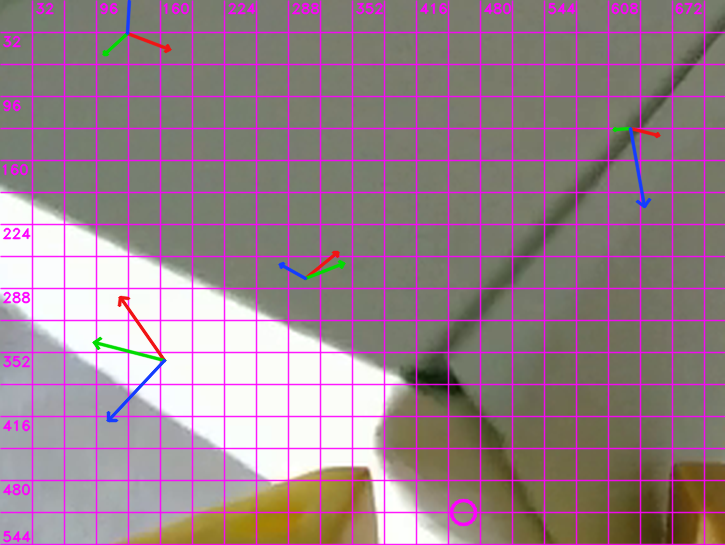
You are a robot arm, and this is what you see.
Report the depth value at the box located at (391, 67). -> The depth of the box located at (391, 67) is 10.6 cm.
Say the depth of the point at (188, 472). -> Measured from the camera, the point at (188, 472) is 28.3 cm away.
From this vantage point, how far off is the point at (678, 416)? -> The point at (678, 416) appears at a camera distance of 9.2 cm.
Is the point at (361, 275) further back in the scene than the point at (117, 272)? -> nope
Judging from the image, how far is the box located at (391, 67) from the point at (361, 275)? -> The straight-line distance between the box located at (391, 67) and the point at (361, 275) is 3.1 cm.
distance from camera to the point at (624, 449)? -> The point at (624, 449) has a depth from the camera of 8.7 cm.
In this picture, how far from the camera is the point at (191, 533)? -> In this image, the depth of the point at (191, 533) is roughly 8.3 cm.
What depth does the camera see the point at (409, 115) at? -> Relative to the camera, the point at (409, 115) sits at a depth of 9.8 cm.
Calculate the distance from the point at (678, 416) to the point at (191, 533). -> The segment joining the point at (678, 416) and the point at (191, 533) has a length of 4.4 cm.
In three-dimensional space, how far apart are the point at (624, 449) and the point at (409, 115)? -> The distance of the point at (624, 449) from the point at (409, 115) is about 3.8 cm.
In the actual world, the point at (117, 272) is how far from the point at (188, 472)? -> The point at (117, 272) and the point at (188, 472) sit about 17.8 cm from each other.
